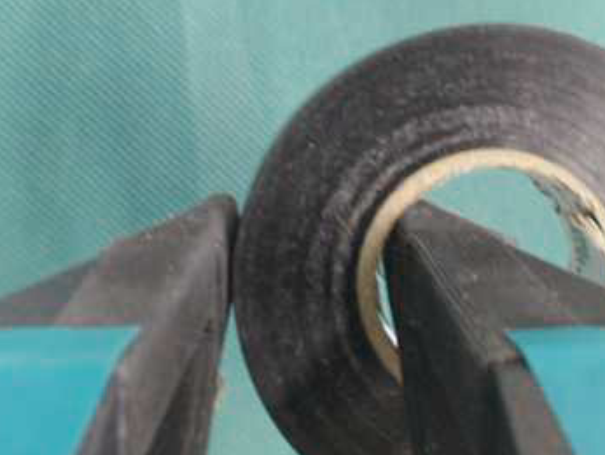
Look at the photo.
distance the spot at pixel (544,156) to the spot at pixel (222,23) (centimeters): 11.0
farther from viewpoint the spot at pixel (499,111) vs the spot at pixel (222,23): spot at pixel (222,23)
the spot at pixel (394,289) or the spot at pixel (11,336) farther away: spot at pixel (394,289)
